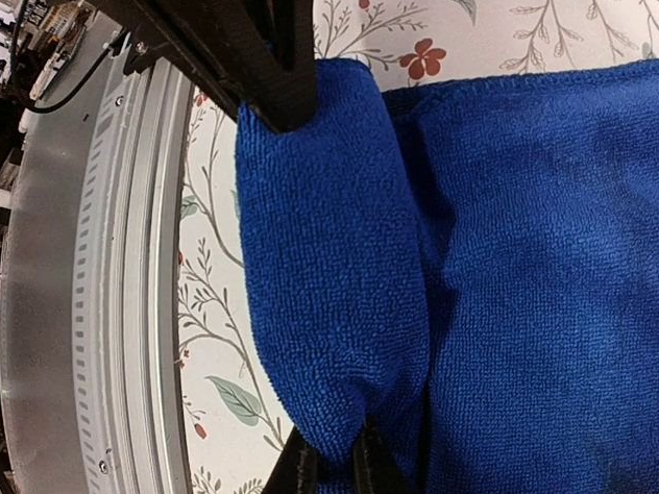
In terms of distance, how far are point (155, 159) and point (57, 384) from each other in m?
0.223

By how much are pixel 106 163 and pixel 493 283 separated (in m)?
0.269

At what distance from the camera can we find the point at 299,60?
8.5 cm

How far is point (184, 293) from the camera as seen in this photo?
16.4 centimetres

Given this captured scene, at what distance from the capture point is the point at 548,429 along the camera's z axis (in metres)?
0.075

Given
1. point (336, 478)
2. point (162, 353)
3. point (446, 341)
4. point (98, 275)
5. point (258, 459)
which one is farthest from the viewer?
point (98, 275)

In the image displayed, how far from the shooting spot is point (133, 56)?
0.235 m

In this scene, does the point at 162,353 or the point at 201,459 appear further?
the point at 162,353

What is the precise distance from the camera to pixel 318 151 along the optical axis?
3.39 inches

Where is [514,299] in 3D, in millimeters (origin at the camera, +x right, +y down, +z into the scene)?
(51, 15, 88)

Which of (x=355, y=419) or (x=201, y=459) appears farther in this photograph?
(x=201, y=459)

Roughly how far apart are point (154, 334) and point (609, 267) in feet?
0.653

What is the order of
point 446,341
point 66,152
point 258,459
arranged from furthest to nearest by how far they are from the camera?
point 66,152 > point 258,459 > point 446,341

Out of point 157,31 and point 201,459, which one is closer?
point 157,31

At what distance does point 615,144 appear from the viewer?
0.078 meters

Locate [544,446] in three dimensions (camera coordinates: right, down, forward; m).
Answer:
(0.059, 0.055, 0.075)

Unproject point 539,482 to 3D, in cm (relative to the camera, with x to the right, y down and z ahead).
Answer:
(5.9, 6.6, 7.2)

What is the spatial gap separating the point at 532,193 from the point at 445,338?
0.048 metres

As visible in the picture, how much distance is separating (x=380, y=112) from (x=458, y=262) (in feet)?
0.161

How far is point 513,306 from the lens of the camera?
88mm

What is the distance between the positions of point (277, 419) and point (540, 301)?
10.3 centimetres

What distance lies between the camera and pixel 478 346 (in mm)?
90

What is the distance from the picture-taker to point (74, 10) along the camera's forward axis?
1.412 feet
